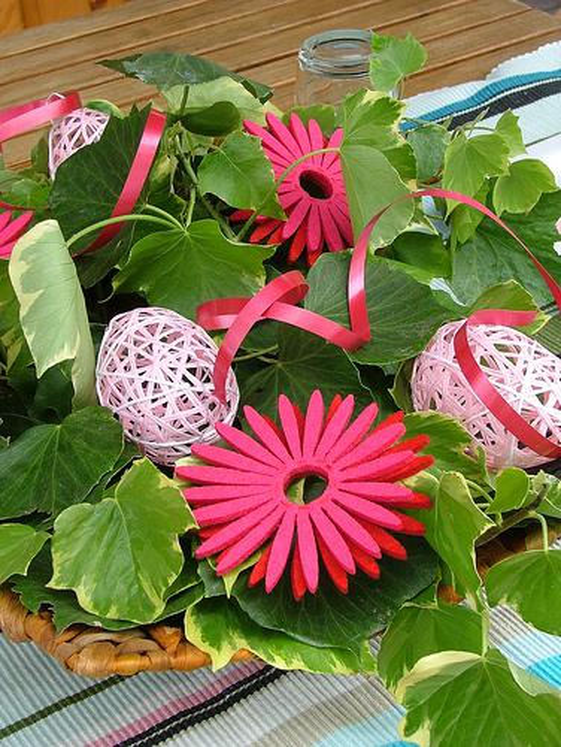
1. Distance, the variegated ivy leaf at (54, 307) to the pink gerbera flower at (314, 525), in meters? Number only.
0.130
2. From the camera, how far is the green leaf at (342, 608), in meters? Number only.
0.674
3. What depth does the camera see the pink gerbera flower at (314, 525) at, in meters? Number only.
0.674
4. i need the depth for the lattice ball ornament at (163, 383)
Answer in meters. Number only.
0.694
